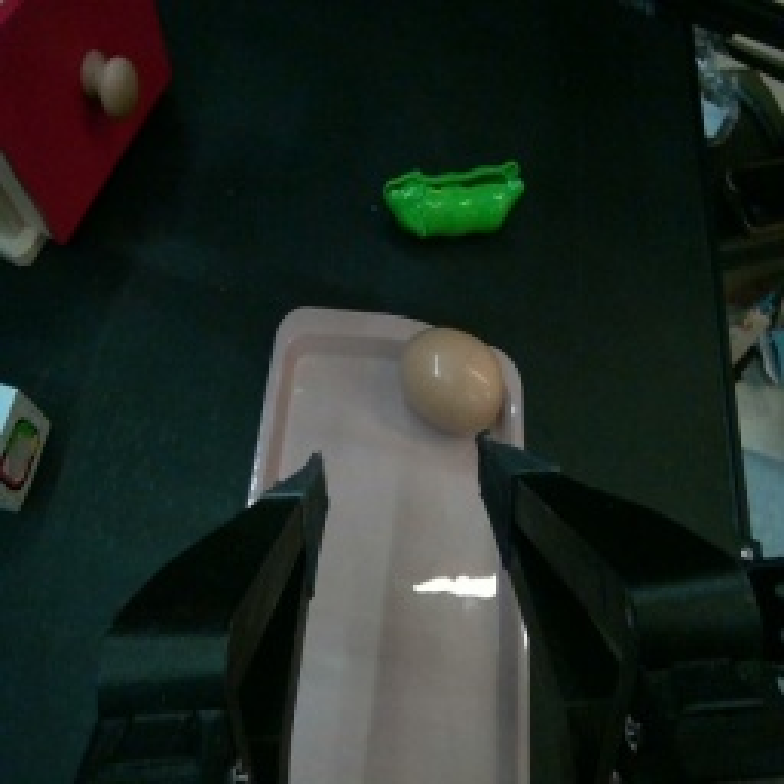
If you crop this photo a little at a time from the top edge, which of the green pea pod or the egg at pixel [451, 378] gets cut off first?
The green pea pod

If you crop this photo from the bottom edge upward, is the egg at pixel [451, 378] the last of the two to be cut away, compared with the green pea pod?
No

